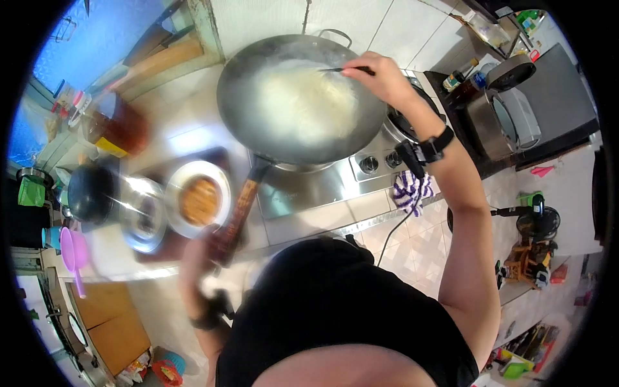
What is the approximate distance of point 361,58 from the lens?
0.254 meters

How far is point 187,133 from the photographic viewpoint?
20.44 inches

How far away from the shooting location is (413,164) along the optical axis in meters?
0.299

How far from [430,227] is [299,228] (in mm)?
1440

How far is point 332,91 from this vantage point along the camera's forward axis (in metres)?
0.454

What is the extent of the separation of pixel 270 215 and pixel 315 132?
0.244 meters

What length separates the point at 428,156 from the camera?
26.4 centimetres

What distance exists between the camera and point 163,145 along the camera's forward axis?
1.606 feet

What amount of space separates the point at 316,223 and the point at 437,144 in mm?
357

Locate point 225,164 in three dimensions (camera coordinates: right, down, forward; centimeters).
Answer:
(-22.5, -8.4, 50.4)

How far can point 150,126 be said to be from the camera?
480 mm

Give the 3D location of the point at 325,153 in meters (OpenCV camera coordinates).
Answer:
(0.032, -0.077, 0.350)

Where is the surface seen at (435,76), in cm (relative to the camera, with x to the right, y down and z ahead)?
(64.2, -59.6, 69.8)

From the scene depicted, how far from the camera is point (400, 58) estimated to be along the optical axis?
61.6 cm

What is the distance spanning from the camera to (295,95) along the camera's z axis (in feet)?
1.446

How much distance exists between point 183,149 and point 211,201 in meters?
0.210

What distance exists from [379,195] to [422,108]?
362 mm
